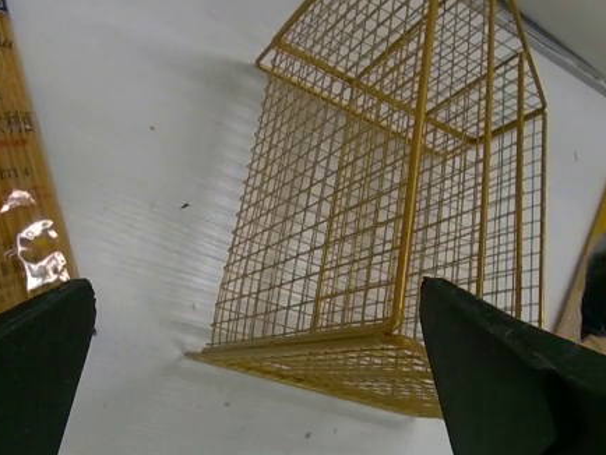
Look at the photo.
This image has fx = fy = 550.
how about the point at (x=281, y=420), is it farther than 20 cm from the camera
Yes
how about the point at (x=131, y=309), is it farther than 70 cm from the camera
No
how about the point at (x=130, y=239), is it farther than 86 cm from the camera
No
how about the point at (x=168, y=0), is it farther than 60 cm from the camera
No
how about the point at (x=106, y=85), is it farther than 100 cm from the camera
No
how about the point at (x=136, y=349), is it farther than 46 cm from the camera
No
